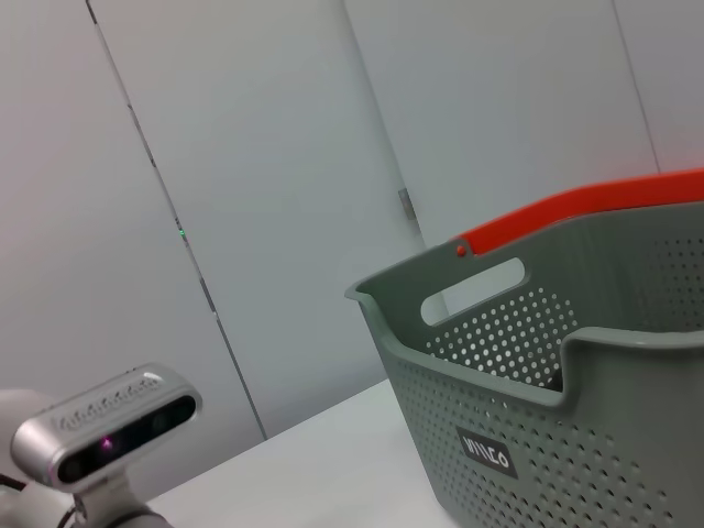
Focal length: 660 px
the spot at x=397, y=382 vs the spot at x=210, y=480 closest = the spot at x=397, y=382
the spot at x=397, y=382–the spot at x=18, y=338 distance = 52.3 cm
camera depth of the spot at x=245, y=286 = 86.4 cm
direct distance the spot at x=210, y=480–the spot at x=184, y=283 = 24.1 cm
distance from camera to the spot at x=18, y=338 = 79.3 cm
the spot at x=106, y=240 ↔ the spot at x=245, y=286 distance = 17.7 cm
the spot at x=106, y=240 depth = 80.8 cm
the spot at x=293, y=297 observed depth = 88.5 cm
